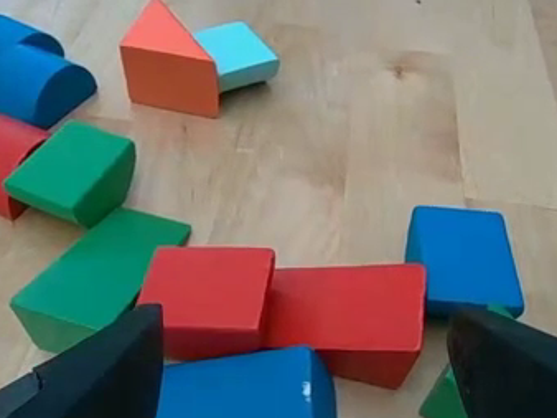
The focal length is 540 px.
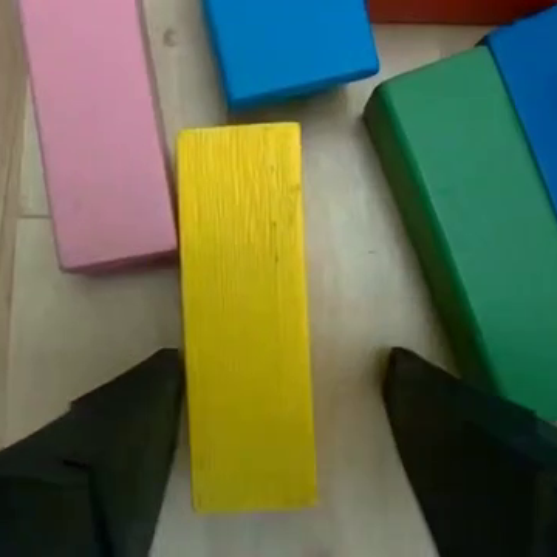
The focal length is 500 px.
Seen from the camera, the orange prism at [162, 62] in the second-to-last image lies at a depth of 21.8 cm.
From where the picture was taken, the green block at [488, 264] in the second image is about 10.0 cm away.
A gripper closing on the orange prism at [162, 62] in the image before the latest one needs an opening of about 4.5 cm.
